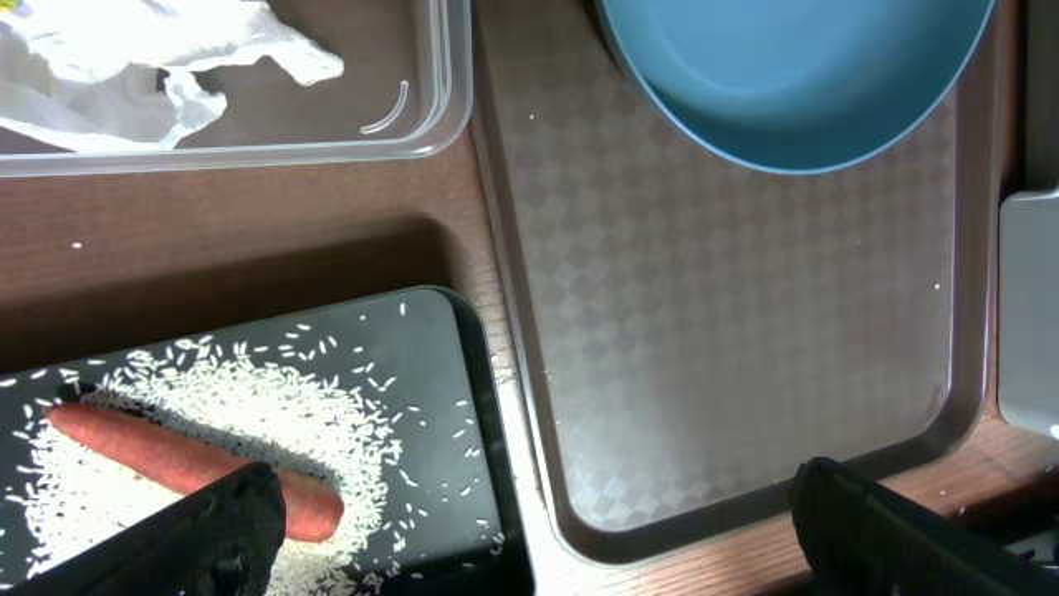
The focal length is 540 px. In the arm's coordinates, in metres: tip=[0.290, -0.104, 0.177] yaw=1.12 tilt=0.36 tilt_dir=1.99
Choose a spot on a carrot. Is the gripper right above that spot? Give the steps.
Carrot: pixel (182, 464)
Where the gripper would land: (446, 300)
Offset right in the picture ≈ -0.122 m
Offset up in the picture ≈ -0.070 m
Picture right, in the arm's axes = (cos(yaw), sin(yaw)) = (cos(1.12), sin(1.12)) = (0.436, 0.900)
Picture up, in the arm's axes = (-sin(yaw), cos(yaw)) = (-0.900, 0.436)
Move = offset right × picture right + offset up × picture up = -0.122 × (0.436, 0.900) + (-0.070) × (-0.900, 0.436) = (0.010, -0.140) m
Goal = tip + move = (0.290, -0.104) + (0.010, -0.140) = (0.300, -0.244) m
Length of the move = √(0.010² + (-0.140)²) = 0.140 m
Lined up (within 0.02 m)? 0.140 ≥ 0.02, so no
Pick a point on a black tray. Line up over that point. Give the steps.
Black tray: pixel (427, 328)
Where the gripper would land: (446, 300)
Offset right in the picture ≈ -0.009 m
Offset up in the picture ≈ -0.014 m
Picture right, in the arm's axes = (cos(yaw), sin(yaw)) = (cos(1.12), sin(1.12)) = (0.436, 0.900)
Picture up, in the arm's axes = (-sin(yaw), cos(yaw)) = (-0.900, 0.436)
Move = offset right × picture right + offset up × picture up = -0.009 × (0.436, 0.900) + (-0.014) × (-0.900, 0.436) = (0.009, -0.014) m
Goal = tip + move = (0.290, -0.104) + (0.009, -0.014) = (0.299, -0.118) m
Length of the move = √(0.009² + (-0.014)²) = 0.017 m
Lined up before moving (within 0.02 m)? 0.017 < 0.02, so yes
